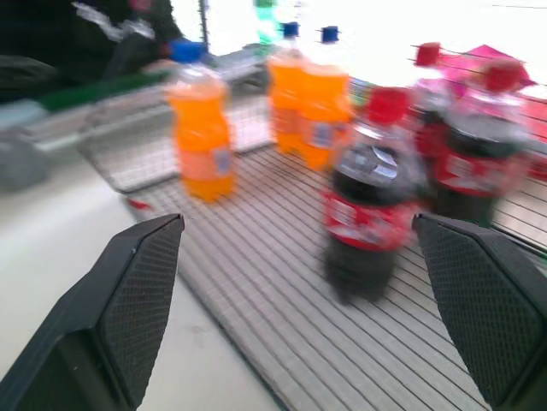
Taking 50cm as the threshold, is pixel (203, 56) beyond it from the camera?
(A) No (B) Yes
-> A
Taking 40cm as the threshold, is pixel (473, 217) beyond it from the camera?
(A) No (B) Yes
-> A
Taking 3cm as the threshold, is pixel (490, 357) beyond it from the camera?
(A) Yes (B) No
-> A
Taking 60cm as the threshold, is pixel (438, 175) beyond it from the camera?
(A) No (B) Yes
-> A
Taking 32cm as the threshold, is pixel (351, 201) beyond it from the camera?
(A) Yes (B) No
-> B
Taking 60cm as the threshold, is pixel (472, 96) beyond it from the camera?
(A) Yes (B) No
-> B
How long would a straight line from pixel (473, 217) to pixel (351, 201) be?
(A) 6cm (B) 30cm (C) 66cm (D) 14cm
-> D
